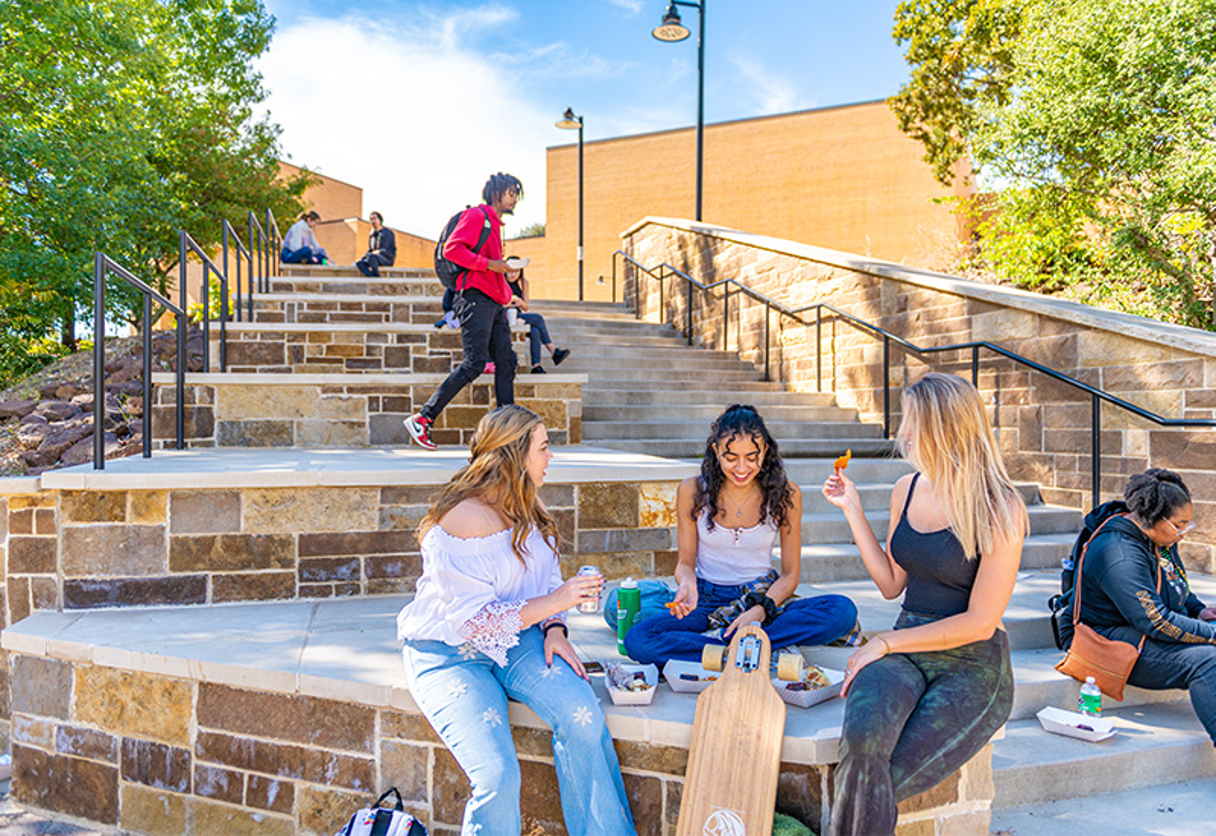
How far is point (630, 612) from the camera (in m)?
2.615
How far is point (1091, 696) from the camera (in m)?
2.844
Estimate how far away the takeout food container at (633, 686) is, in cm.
210.9
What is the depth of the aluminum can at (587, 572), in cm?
212.3
